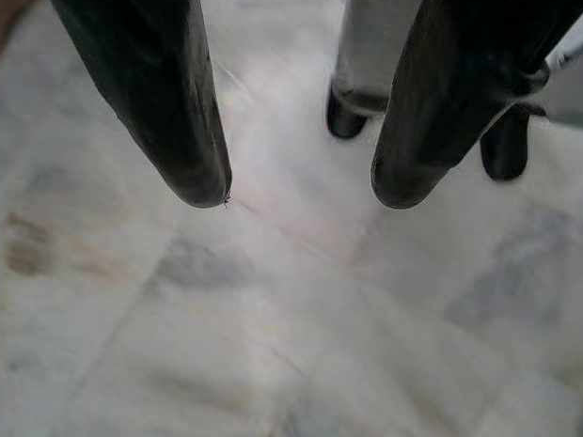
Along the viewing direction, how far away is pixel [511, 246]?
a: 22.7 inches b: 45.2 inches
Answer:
a
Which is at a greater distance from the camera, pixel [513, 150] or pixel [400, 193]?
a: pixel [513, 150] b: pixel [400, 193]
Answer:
a
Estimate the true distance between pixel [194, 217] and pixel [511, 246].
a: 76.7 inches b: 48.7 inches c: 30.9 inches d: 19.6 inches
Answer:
d
